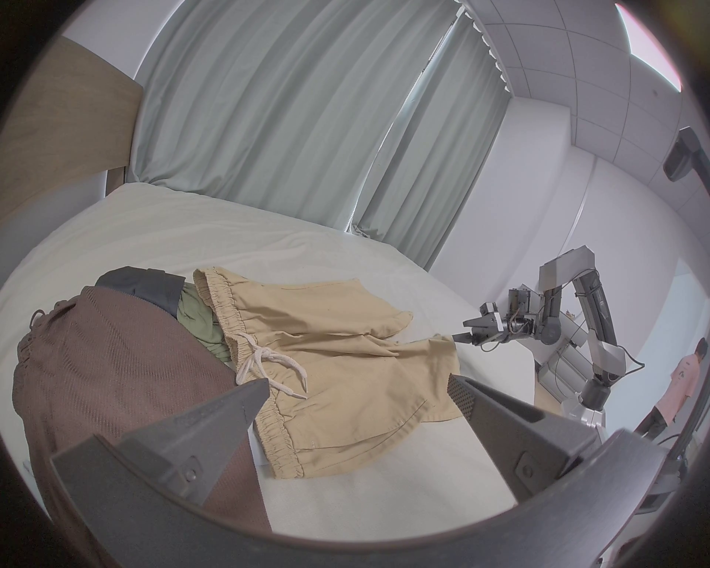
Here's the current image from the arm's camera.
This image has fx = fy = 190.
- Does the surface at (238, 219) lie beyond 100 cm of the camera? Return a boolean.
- False
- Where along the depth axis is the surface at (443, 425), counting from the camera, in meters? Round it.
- Approx. 0.27 m
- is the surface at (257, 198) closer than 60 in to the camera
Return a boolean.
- True
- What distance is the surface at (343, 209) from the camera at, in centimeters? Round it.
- Approx. 136 cm
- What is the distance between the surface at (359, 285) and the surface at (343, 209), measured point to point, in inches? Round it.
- Approx. 36 in
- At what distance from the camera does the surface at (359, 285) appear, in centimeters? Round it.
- Approx. 62 cm
